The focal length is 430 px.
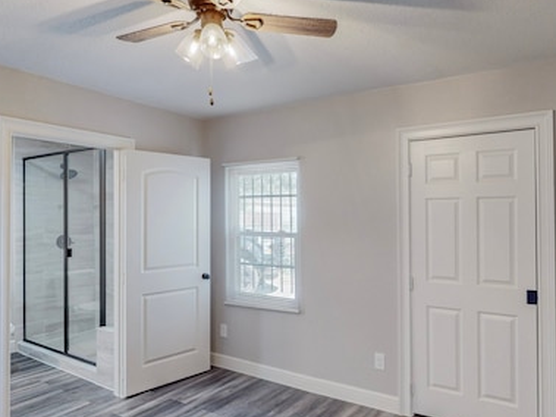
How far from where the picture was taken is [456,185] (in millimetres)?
2852

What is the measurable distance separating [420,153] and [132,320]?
8.49 feet

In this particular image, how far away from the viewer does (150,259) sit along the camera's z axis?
146 inches

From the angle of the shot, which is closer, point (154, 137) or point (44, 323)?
point (154, 137)

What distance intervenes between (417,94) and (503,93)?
1.93ft

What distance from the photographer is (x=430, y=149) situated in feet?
9.75

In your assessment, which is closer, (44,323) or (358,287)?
(358,287)

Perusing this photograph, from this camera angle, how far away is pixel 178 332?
12.7 ft

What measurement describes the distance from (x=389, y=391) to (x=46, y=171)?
4.11 m

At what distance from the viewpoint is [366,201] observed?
327cm

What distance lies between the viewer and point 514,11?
1.92m

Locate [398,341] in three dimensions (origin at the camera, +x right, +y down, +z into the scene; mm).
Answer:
(891, 975, 3091)

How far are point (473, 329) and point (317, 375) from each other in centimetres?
134

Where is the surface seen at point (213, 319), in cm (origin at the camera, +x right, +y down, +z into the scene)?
(-61, 108, 426)

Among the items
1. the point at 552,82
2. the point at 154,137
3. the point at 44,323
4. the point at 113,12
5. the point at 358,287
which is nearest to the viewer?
the point at 113,12

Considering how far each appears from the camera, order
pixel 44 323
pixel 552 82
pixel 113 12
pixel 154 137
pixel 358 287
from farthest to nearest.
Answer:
pixel 44 323, pixel 154 137, pixel 358 287, pixel 552 82, pixel 113 12

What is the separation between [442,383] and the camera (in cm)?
292

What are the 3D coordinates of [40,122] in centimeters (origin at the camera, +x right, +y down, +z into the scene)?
(-158, -58, 307)

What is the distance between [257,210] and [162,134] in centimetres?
108

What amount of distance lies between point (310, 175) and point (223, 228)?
1.09m

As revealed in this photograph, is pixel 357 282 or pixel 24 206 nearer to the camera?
pixel 357 282

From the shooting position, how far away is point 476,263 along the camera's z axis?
2.77 metres

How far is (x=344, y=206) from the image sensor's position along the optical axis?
3390mm
